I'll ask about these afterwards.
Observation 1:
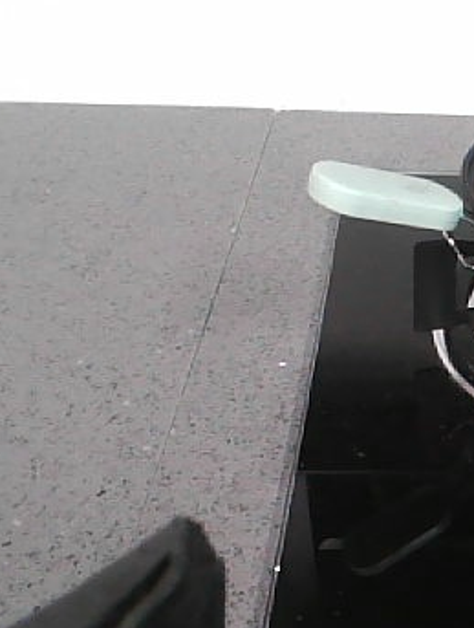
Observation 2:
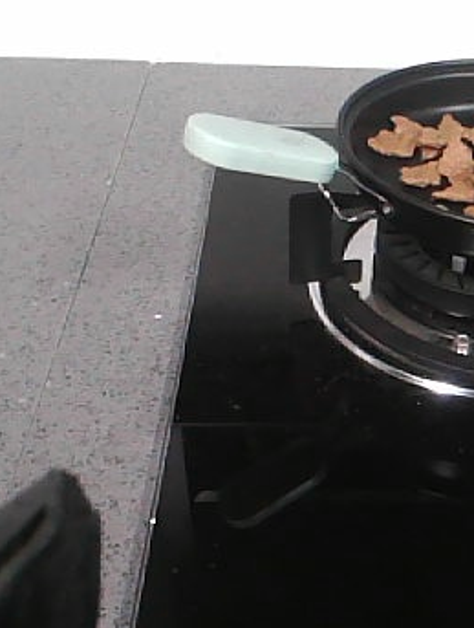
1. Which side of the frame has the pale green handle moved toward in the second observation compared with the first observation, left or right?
Left
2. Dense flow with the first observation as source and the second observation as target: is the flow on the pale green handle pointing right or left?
Left
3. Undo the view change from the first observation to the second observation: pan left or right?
Left
